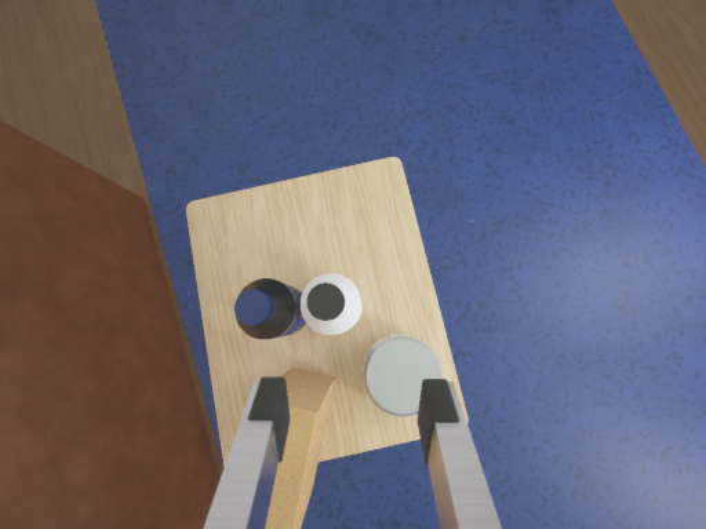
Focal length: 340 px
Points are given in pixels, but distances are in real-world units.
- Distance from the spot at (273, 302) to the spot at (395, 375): 16 cm
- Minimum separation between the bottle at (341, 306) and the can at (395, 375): 3 cm
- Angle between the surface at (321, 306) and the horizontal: 0°
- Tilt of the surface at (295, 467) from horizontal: 0°
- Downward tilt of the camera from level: 81°
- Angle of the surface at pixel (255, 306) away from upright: 90°
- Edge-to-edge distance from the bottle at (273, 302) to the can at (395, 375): 8 cm
